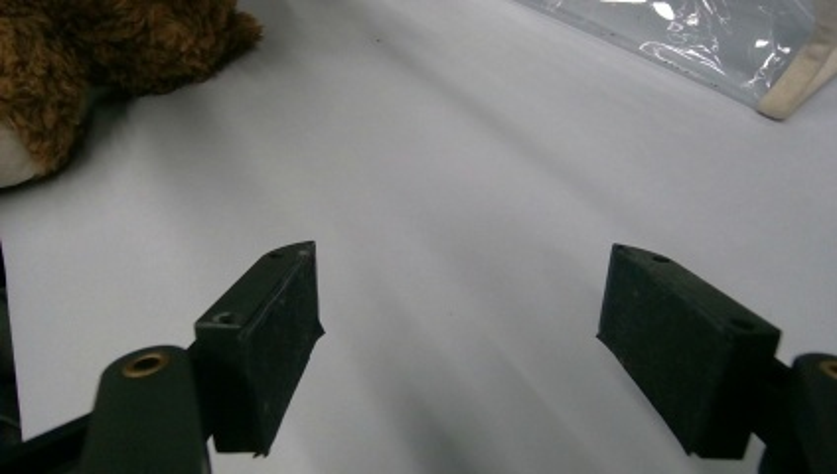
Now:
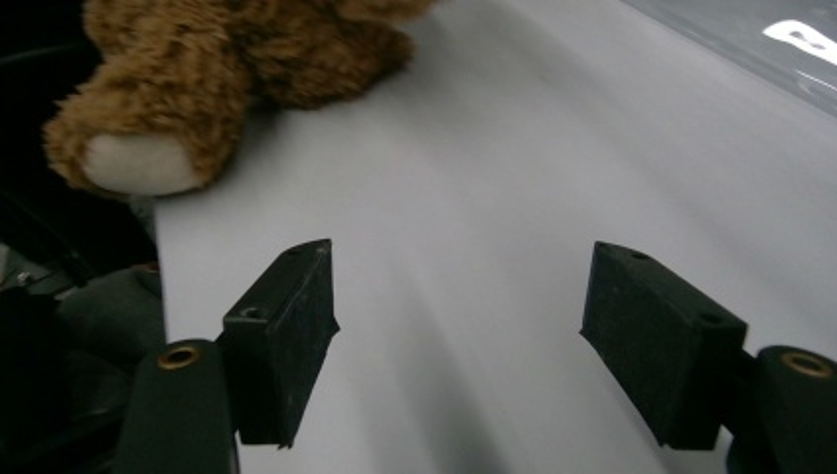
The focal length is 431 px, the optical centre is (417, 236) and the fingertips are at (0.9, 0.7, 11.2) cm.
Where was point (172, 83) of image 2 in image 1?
out of view
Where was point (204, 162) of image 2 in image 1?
[41, 147]
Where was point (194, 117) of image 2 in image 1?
[19, 99]
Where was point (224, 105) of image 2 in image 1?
[54, 88]
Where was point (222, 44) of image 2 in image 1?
[41, 27]
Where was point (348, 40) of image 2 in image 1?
[183, 19]
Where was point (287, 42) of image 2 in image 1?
[117, 24]
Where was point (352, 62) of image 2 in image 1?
[192, 41]
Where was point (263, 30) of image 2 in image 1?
[88, 13]
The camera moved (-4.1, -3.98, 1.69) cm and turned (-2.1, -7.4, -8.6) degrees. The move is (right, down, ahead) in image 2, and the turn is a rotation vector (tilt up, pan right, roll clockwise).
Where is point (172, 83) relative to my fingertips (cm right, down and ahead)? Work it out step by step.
In image 1: out of view, so can't triangulate
Estimated depth ≈ 19.2 cm
Right of the camera = (x - centre x) * depth / focal length = (172 - 417) * 19.2 / 431 = -10.9 cm
Down from the camera = (y - centre y) * depth / focal length = (83 - 236) * 19.2 / 431 = -6.8 cm
Offset = (right, down, depth) - fingertips = (-10.9, -6.8, 19.2) - (0.9, 0.7, 11.2) = (-11.8, -7.5, 8.0) cm
Between the fingers? no
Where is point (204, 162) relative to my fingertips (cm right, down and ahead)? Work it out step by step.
In image 1: (41, 147)
Lens distortion: small
With the camera's turn undone = (41, 147) rotated by (2.1, 7.4, 8.6) degrees = (143, 93)
Shift in y = 93 - 162 = -69 px
Pixels from centre = 93 - 236 = -143 px
Depth = (focal length * move down - pixels from centre * move ahead) / shift = (431 * (-3.98) - (-143) * 1.69) / (-69) = (-1715.38 - (-241.67)) / (-69) = -1473.71 / (-69) = 21.4 cm
Right of the camera = (x - centre x) * depth / focal length = (204 - 417) * 21.4 / 431 = -10.6 cm
Down from the camera = (y - centre y) * depth / focal length = (162 - 236) * 21.4 / 431 = -3.7 cm
Offset = (right, down, depth) - fingertips = (-10.6, -3.7, 21.4) - (0.9, 0.7, 11.2) = (-11.5, -4.4, 10.2) cm
Between the fingers? no
